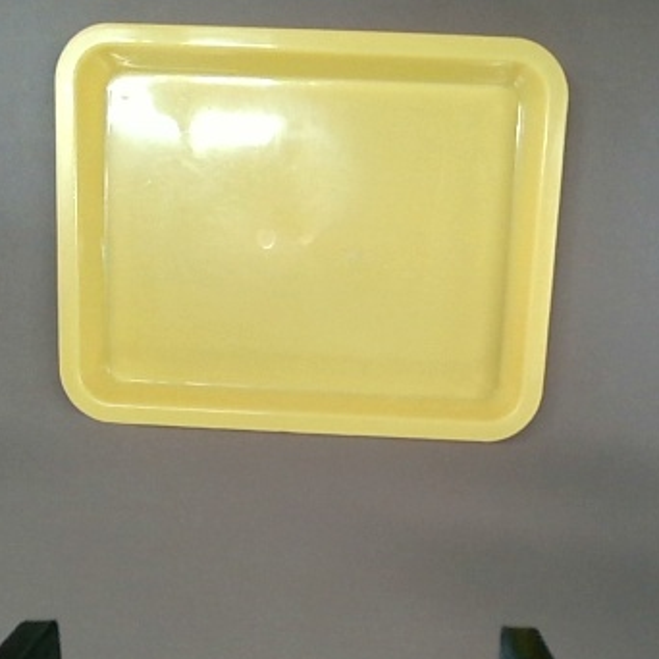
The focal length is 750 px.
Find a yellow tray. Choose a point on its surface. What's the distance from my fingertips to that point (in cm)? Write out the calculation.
Where the fingertips would meet: at (287, 642), depth ≈ 16.4 cm
Yellow tray: at (307, 218), depth ≈ 52.5 cm
Ahead = object depth − fingertip depth = 52.5 − 16.4 = 36.1 cm
Right of the fingertips ≈ -1.0 cm
Down from the fingertips ≈ -16.7 cm
Distance = √(ahead² + right² + down²) = √(36.1² + (-1.0)² + (-16.7)²) = 39.8 cm
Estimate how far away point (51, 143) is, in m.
0.523
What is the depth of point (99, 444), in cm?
55.5
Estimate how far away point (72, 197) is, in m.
0.500
